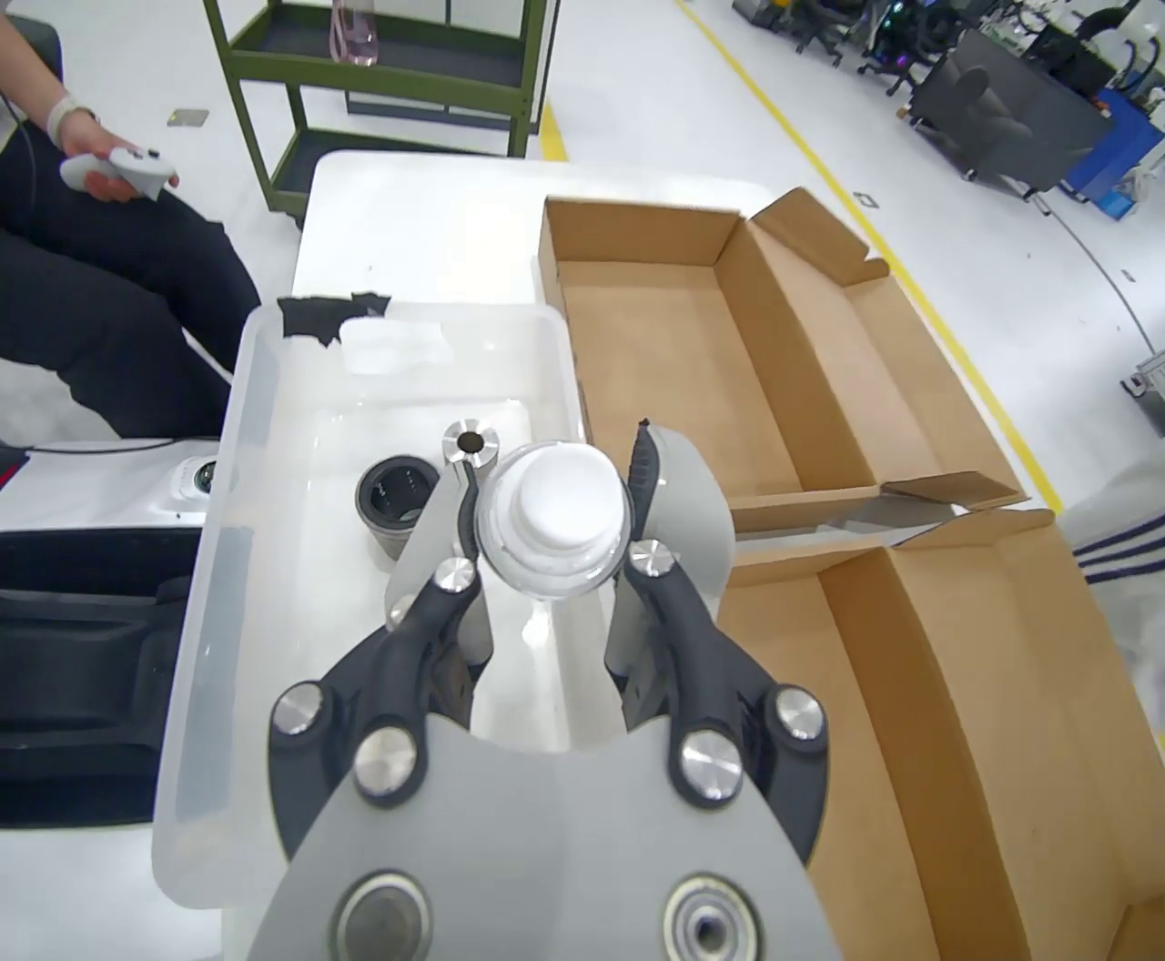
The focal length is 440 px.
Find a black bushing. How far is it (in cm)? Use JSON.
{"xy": [395, 494], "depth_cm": 28.3}
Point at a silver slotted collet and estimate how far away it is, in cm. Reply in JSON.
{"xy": [469, 444], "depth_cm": 29.6}
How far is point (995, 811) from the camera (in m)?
0.224
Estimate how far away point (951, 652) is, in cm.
26.8
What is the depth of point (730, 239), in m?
0.461
